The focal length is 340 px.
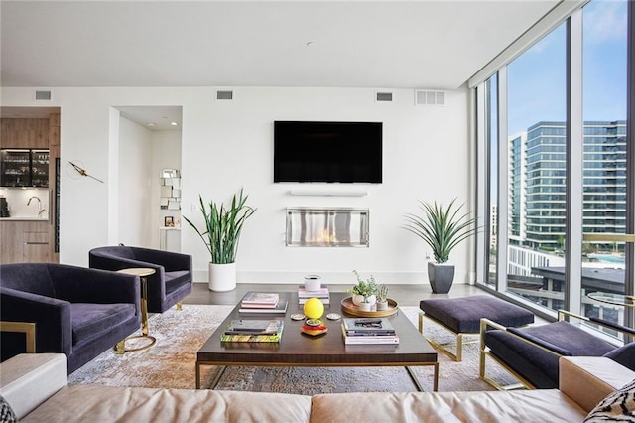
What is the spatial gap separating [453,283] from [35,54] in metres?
6.06

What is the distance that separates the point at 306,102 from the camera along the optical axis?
494 cm

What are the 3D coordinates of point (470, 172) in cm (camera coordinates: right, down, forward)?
(223, -57, 496)

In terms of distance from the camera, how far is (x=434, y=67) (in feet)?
13.7

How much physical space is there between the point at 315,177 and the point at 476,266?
267 cm

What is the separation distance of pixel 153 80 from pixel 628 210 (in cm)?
538

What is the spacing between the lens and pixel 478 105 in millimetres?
4832

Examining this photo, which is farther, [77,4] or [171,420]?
[77,4]

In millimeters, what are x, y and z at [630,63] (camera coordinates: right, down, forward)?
(2350, -1114, 2561)

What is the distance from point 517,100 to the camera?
404cm

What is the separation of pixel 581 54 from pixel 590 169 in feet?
3.42

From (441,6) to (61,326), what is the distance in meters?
3.58

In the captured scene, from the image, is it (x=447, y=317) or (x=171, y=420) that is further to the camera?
(x=447, y=317)

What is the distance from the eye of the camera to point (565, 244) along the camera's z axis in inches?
124

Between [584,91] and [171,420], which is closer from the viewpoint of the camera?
[171,420]

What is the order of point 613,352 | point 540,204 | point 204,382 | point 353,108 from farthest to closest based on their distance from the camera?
point 353,108, point 540,204, point 204,382, point 613,352

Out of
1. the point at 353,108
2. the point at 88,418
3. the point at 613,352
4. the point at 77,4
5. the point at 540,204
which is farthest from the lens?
the point at 353,108

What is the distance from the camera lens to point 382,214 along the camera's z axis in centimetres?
496

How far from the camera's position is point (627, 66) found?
2.59m

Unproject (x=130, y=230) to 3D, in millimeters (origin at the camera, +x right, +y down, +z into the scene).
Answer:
(-3164, 327, 5770)

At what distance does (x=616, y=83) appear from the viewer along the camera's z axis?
107 inches

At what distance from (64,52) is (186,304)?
10.4 feet

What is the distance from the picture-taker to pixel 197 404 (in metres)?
1.16
